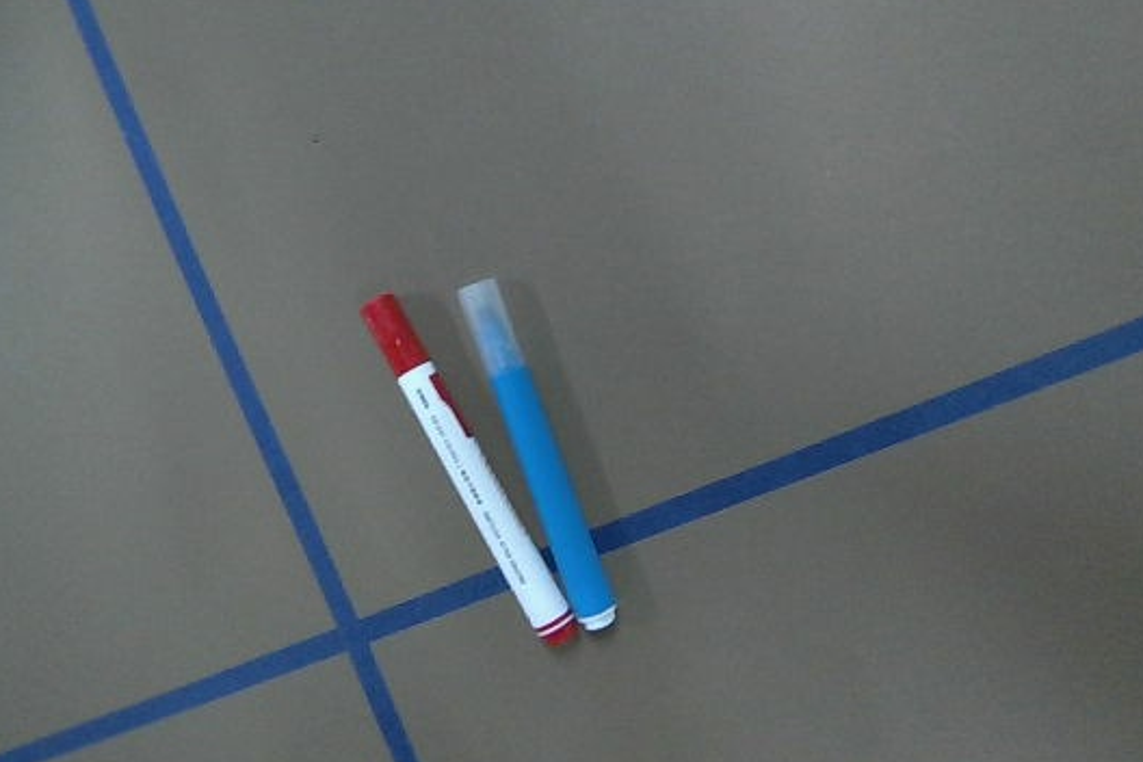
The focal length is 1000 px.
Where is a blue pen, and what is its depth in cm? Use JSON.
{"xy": [520, 401], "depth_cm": 36.7}
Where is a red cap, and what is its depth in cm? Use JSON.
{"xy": [384, 319], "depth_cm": 38.1}
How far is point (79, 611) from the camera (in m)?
0.44
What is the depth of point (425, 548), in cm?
39.0
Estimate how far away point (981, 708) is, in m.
0.33
